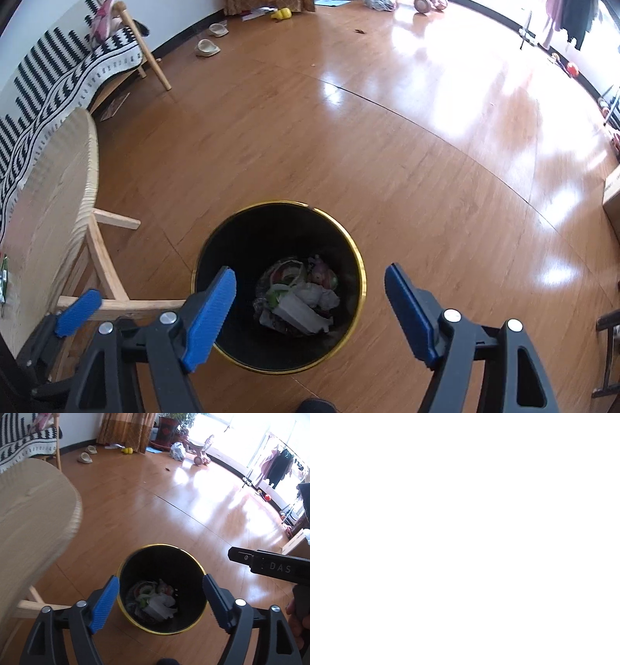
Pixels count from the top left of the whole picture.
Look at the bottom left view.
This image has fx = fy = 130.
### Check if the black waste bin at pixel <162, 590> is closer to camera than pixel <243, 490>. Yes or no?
Yes.

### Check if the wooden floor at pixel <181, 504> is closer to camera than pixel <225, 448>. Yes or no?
Yes.

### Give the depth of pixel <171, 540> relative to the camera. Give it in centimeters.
Looks like 74.3 centimeters.

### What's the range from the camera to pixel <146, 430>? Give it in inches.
The camera is 50.8 inches from pixel <146, 430>.

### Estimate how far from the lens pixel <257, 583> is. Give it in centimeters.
Estimated at 70.8 centimeters.

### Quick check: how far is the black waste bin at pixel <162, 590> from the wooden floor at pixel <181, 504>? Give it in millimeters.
approx 689 millimeters

